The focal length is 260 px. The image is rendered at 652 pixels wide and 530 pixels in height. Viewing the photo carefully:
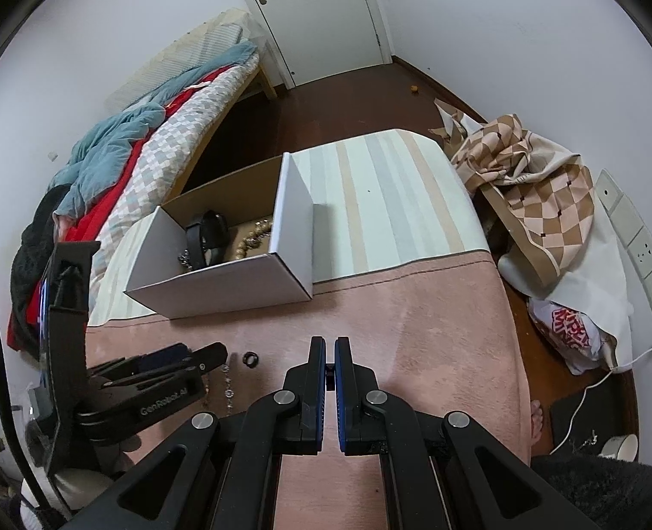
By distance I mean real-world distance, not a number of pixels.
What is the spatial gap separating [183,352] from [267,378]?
0.08 meters

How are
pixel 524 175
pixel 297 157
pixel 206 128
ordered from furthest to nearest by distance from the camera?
pixel 206 128, pixel 524 175, pixel 297 157

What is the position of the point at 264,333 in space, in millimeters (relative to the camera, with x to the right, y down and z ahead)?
(-52, 58, 214)

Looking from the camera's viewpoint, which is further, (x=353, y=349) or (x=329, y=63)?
(x=329, y=63)

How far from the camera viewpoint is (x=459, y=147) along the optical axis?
598 mm

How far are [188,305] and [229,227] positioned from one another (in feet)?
0.37

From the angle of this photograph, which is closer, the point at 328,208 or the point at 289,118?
the point at 328,208

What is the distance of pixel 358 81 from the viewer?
1.58m

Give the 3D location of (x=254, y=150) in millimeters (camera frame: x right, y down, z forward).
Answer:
(-398, -642, 1344)

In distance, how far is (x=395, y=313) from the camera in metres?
0.19

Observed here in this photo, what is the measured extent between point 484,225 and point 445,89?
104.3 cm

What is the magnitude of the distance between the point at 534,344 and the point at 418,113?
3.828 feet

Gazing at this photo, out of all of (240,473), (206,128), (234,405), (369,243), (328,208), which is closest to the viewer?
(240,473)

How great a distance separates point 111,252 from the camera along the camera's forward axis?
0.41 meters

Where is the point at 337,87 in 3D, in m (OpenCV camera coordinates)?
(0.077, -1.278, 1.594)

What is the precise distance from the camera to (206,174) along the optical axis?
137.5 cm

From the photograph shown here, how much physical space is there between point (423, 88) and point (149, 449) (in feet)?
6.19

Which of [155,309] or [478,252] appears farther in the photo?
[155,309]

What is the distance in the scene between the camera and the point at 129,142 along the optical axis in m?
0.60

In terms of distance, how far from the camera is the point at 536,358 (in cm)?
45.3

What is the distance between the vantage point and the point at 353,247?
23.4 cm

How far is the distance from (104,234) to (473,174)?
0.79m

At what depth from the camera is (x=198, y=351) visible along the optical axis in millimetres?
175
